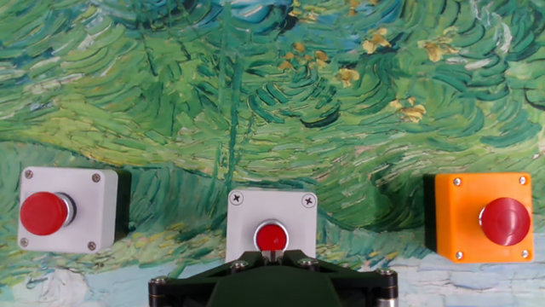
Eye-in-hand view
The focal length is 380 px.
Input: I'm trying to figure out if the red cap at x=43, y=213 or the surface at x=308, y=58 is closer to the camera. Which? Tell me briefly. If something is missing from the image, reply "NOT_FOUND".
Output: The red cap at x=43, y=213 is closer to the camera.
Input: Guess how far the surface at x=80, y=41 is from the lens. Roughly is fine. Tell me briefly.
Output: Looks like 0.40 m.
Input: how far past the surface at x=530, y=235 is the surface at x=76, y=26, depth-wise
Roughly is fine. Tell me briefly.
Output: About 0.07 m.
